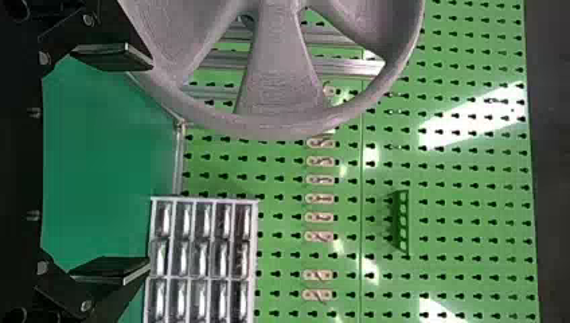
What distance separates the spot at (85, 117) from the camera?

I'd say 391 mm.

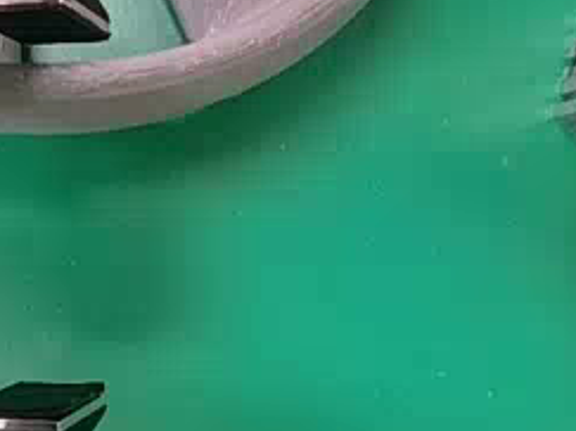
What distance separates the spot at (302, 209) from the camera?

I'd say 202 mm.

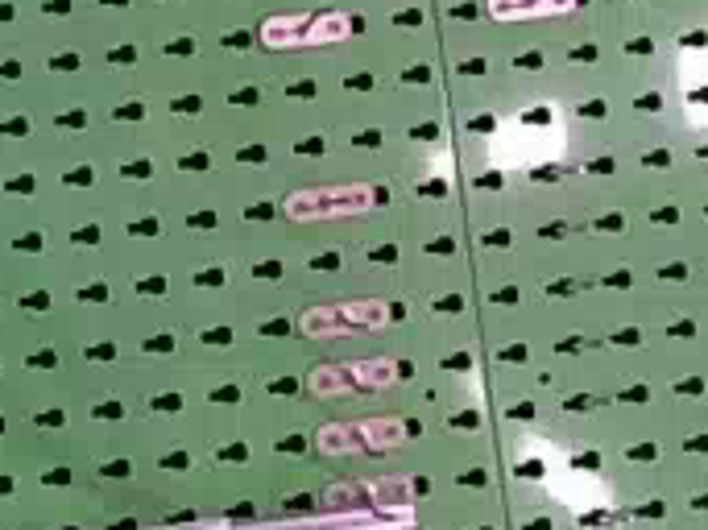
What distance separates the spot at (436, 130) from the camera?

I'd say 782 mm.

